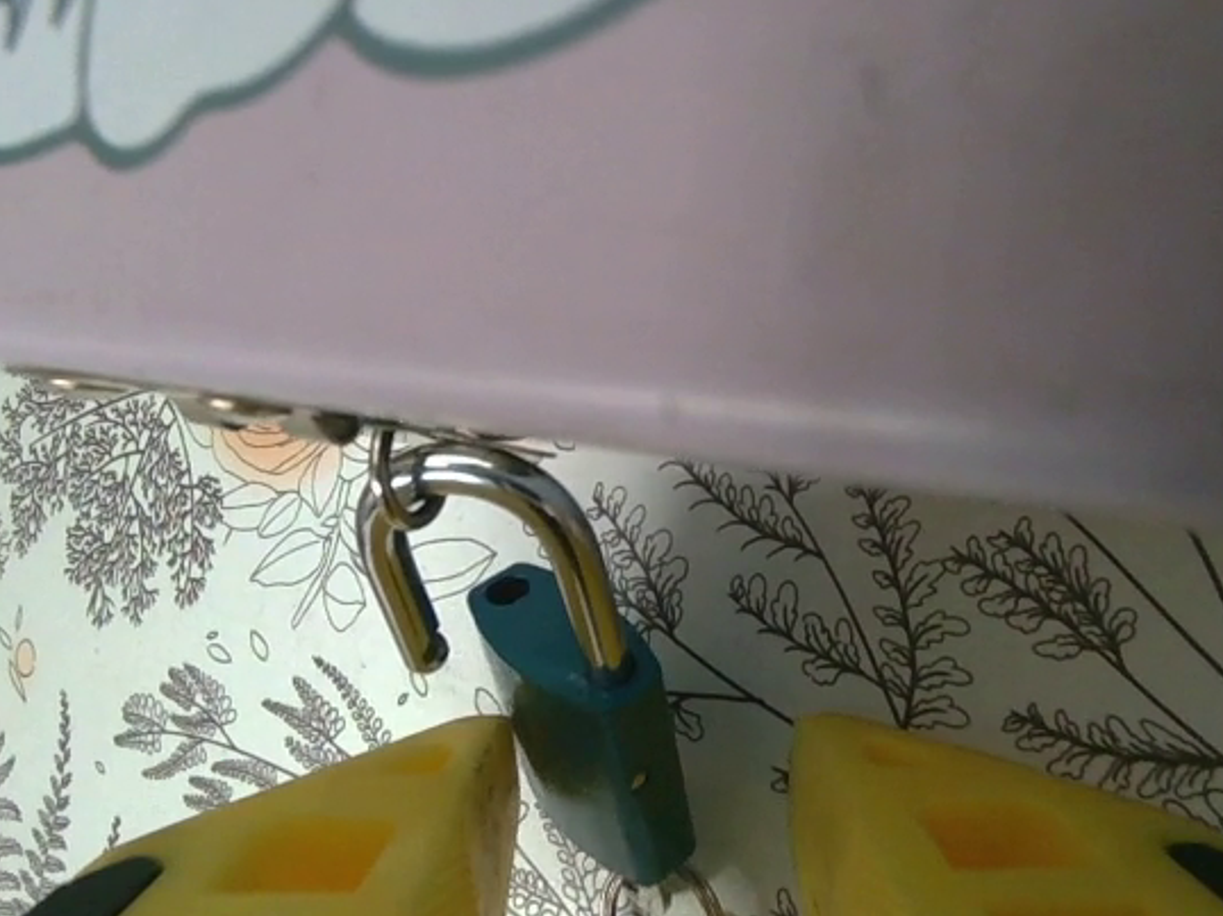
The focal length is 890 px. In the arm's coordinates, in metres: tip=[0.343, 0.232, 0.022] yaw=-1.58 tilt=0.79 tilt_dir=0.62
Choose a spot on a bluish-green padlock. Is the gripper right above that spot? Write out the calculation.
Bluish-green padlock: pixel (596, 728)
Spot straight below the gripper: (656, 753)
Offset right in the image ≈ 0.002 m
Offset up in the image ≈ 0.004 m
Image right, in the arm's axes = (cos(yaw), sin(yaw)) = (cos(-1.58), sin(-1.58)) = (-0.009, -1.000)
Image up, in the arm's axes = (-sin(yaw), cos(yaw)) = (1.000, -0.009)
Move = offset right × image right + offset up × image up = 0.002 × (-0.009, -1.000) + 0.004 × (1.000, -0.009) = (0.004, -0.002) m
Target = tip + move = (0.343, 0.232) + (0.004, -0.002) = (0.347, 0.230) m
Length of the move = √(0.004² + (-0.002)²) = 0.004 m
Lined up (within 0.02 m)? 0.004 < 0.02, so yes
